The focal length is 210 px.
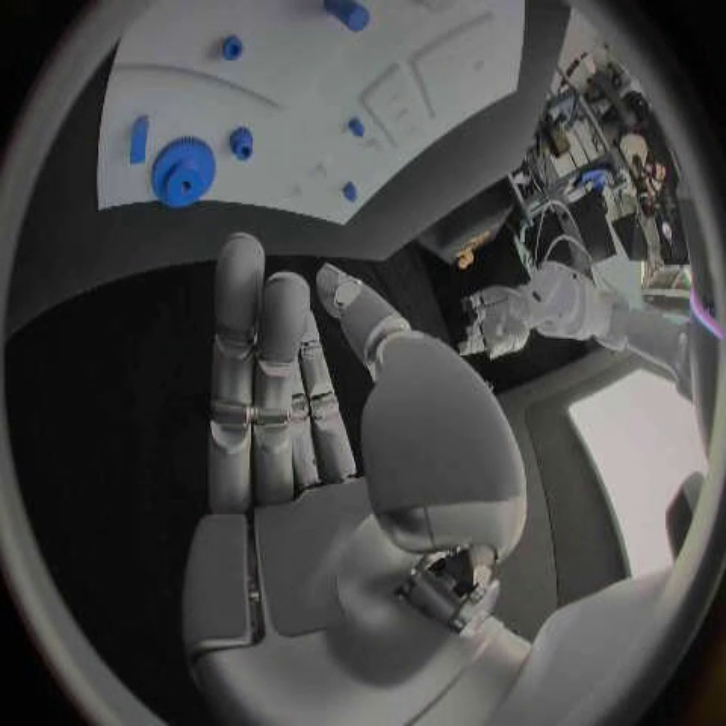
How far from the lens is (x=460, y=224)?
3.663 feet

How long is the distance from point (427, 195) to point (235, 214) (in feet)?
1.409

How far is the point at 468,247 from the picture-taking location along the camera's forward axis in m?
1.535

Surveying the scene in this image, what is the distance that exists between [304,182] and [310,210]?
0.063 metres

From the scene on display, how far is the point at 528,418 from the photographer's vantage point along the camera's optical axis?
1.667m

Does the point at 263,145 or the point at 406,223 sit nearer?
the point at 263,145

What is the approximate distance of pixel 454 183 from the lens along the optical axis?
409 mm

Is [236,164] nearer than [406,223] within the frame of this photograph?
Yes

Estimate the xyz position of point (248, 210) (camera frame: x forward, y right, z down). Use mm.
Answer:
(223, -145, -163)

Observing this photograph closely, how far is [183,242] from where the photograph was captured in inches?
7.43

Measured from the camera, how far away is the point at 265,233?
11.18 inches

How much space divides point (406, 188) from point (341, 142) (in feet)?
0.733

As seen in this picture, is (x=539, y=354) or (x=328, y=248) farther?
(x=539, y=354)

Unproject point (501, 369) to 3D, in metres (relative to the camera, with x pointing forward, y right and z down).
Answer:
(2.259, 1.882, 0.087)

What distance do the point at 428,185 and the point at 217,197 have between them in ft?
1.386

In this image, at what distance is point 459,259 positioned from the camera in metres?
1.771

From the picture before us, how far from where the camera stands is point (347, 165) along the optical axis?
0.765 ft
